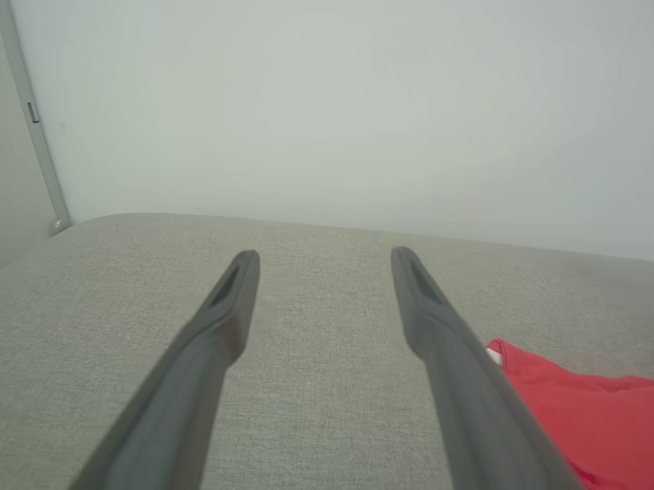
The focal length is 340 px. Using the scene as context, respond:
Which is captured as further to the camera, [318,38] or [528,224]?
[528,224]

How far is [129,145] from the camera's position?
2.133 feet

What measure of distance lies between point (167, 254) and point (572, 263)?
558 mm

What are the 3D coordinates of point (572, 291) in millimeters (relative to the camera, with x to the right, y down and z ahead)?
(308, 59, 401)

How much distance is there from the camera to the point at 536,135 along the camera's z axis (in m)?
0.59

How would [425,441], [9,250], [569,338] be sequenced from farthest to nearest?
[9,250] → [569,338] → [425,441]

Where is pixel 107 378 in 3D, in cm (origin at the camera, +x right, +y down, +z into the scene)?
(-16.3, 10.0, 25.4)

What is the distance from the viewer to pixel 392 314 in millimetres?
336

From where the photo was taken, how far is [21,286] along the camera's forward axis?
0.35 metres

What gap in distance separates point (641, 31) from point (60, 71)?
3.328 ft

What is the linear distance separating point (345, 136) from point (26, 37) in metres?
0.58

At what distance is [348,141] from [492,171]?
286 millimetres

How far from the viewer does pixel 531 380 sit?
0.835 ft

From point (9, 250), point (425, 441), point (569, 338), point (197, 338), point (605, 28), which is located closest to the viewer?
point (197, 338)

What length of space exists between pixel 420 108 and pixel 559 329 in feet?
1.39

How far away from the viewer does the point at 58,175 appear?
2.277 ft

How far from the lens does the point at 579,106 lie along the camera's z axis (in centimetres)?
56.5

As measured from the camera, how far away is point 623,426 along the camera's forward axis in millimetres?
212

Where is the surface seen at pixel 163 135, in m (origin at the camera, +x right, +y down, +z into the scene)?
(-0.309, -0.208, 0.635)

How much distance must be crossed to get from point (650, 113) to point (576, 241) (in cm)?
27.8

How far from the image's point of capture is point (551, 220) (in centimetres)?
67.4
